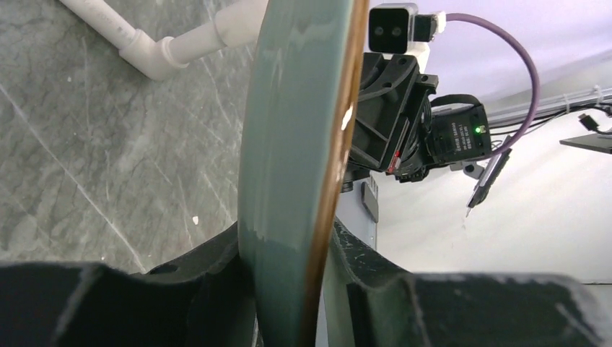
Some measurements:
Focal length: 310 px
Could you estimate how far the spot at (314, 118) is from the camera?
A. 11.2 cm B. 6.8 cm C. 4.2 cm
B

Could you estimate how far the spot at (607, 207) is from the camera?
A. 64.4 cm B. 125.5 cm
B

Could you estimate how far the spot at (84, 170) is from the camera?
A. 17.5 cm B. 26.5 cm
B

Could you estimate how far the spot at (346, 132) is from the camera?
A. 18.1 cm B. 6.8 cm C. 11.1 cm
B

